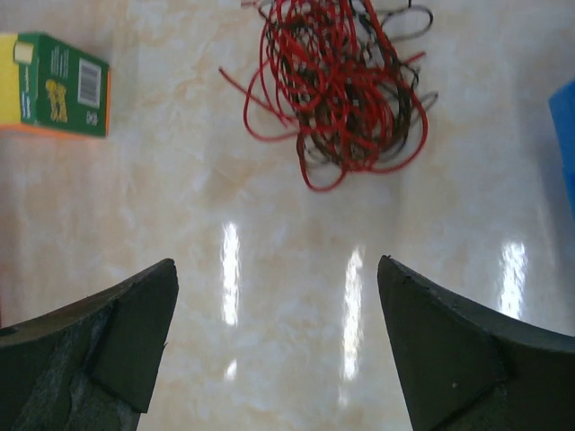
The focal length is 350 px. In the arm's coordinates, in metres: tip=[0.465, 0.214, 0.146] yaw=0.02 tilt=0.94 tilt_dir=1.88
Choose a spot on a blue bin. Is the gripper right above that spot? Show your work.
Blue bin: at (561, 103)
Spot straight below the gripper: (338, 248)
Gap right in the picture ≈ 0.127 m
Gap up in the picture ≈ 0.083 m
Picture right, in the arm's axes = (cos(yaw), sin(yaw)) = (cos(0.02), sin(0.02)) = (1.000, 0.020)
Picture up, in the arm's axes = (-sin(yaw), cos(yaw)) = (-0.020, 1.000)
Move = gap right × picture right + gap up × picture up = 0.127 × (1.000, 0.020) + 0.083 × (-0.020, 1.000) = (0.125, 0.086) m
Target = tip + move = (0.465, 0.214) + (0.125, 0.086) = (0.590, 0.300) m
Distance to move = √(0.125² + 0.086²) = 0.152 m
Lined up (within 0.02 m)? 0.152 ≥ 0.02, so no
